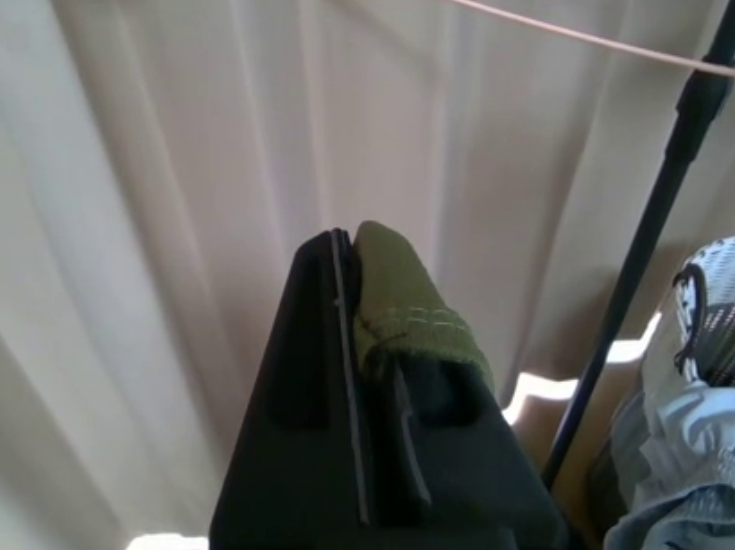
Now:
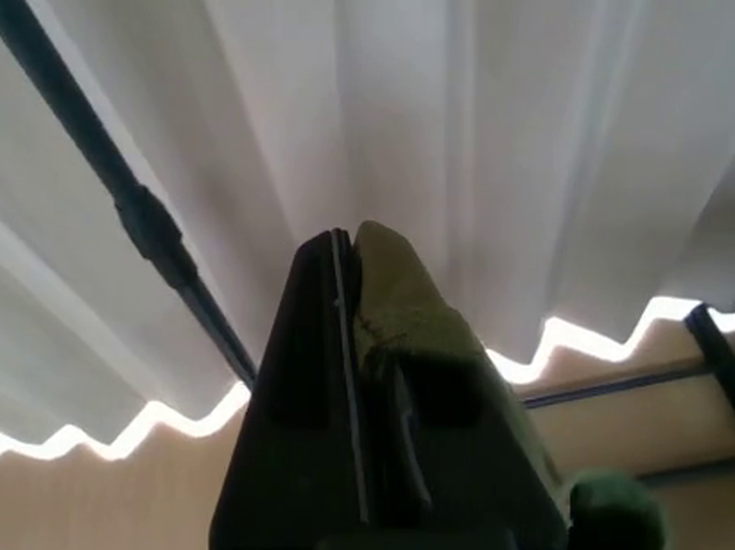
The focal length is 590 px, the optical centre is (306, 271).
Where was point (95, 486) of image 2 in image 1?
out of view
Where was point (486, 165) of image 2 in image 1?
[226, 295]
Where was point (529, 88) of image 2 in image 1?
[240, 218]
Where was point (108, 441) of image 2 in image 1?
out of view
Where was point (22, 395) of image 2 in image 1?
out of view
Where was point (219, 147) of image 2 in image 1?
out of view
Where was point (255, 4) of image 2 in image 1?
out of view
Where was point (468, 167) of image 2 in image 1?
[210, 299]
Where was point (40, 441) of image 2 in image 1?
out of view
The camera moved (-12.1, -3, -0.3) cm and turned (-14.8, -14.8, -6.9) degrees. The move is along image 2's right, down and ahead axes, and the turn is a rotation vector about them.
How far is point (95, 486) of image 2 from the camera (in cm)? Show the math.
In image 1: out of view, so can't triangulate
Estimated depth ≈ 120.3 cm
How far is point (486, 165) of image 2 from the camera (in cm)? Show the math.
In image 1: (226, 295)
Lens distortion: small
With the camera's turn undone = (226, 295) rotated by (14.8, 14.8, 6.9) degrees = (387, 139)
Parallax in x = 387 - 486 = -99 px
Pixels from centre = 387 - 306 = 81 px
Depth = (focal length · move right - pixels from centre · move ahead) / parallax = (590 · (-12.1) - 81 · (-0.3)) / (-99) = (-7139 - (-24.3)) / (-99) = -7114.7 / (-99) = 71.9 cm
